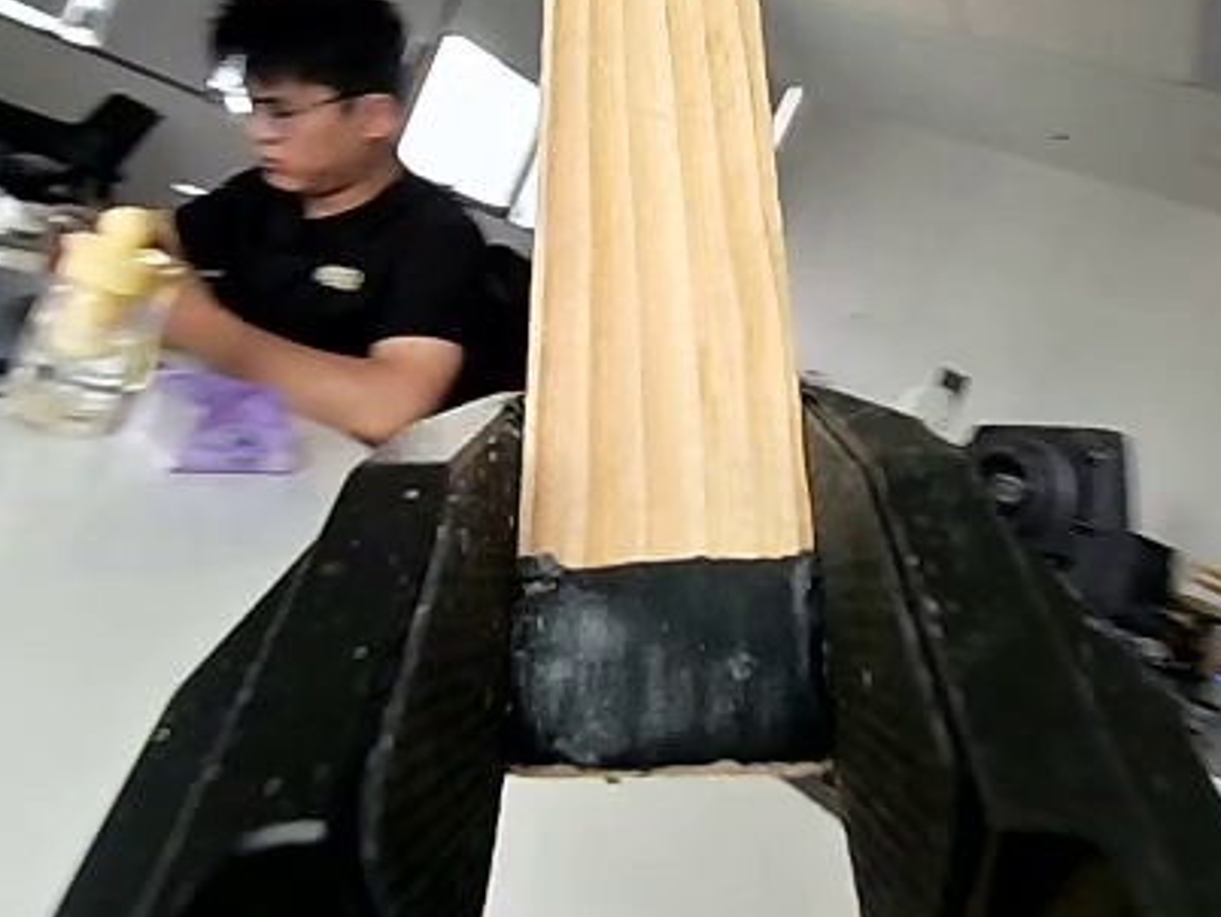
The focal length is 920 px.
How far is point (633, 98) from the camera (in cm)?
11.6
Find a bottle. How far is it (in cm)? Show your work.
Pixel: (83, 359)
Edges: (60, 428), (139, 211)
Span in the image = sqrt((139 - 60)**2 + (428 - 211)**2) = 231 px
Physical span ~ 18.7 cm
Depth = focal length * physical span / span in the image = 920 * 18.7 / 231 = 74.5 cm
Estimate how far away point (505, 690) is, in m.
0.080
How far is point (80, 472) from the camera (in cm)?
69.7
